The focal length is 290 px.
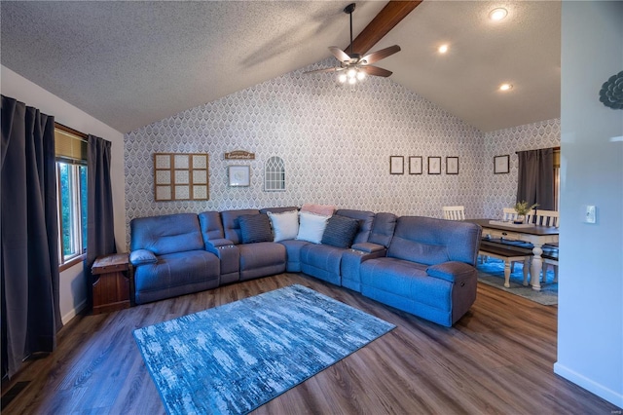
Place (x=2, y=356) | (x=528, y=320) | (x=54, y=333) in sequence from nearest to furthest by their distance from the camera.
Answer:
(x=2, y=356) < (x=54, y=333) < (x=528, y=320)

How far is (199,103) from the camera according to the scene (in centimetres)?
463

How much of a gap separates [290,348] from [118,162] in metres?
3.75

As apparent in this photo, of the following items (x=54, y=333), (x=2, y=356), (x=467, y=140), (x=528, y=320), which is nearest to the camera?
(x=2, y=356)

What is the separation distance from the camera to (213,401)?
69.1 inches

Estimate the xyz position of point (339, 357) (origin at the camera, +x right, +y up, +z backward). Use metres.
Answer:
(0.22, -1.17, -2.23)

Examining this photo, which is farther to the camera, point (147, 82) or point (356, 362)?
point (147, 82)

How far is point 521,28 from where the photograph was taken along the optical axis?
3779 millimetres

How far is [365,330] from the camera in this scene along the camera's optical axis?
266cm

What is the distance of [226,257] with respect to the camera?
12.9 ft

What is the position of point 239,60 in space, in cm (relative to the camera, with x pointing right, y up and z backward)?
(-91, 186, -362)

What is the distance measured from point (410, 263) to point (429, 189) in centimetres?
369

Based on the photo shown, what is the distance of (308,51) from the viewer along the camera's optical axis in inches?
179

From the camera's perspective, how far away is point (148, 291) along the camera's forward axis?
3320mm

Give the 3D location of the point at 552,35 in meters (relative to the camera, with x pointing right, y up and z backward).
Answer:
(3.17, 2.26, -3.76)

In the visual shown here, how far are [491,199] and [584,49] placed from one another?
549 cm

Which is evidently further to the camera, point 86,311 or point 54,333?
point 86,311

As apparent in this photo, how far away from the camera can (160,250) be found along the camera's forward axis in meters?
3.92

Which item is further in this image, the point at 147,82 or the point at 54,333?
the point at 147,82

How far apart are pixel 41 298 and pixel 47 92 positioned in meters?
1.76

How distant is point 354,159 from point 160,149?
3.56m

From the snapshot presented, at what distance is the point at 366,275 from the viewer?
3.44 metres

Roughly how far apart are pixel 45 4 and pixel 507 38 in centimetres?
501
